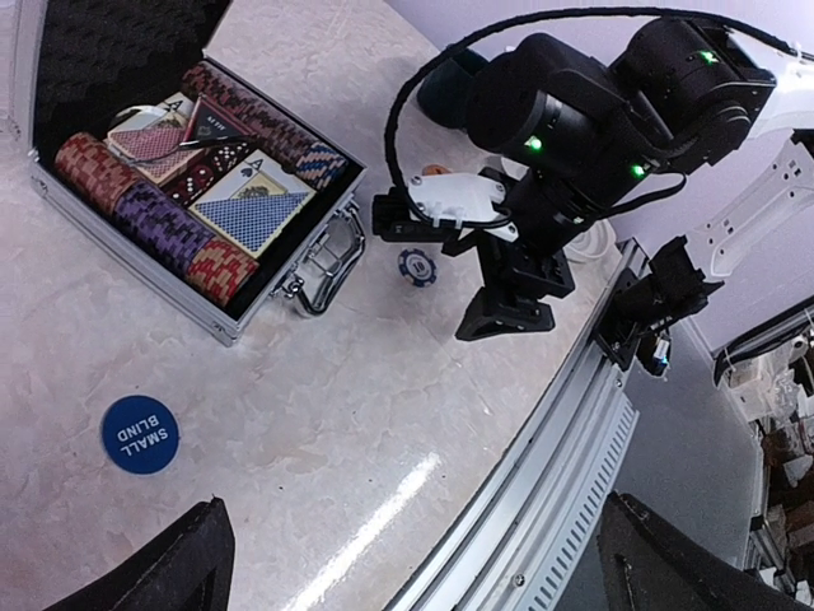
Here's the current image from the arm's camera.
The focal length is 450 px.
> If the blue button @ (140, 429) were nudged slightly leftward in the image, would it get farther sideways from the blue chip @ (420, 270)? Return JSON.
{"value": "yes"}
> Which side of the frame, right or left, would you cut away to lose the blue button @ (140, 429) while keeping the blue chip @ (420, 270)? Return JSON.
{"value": "left"}
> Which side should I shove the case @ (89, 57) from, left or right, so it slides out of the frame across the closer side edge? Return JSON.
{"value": "right"}
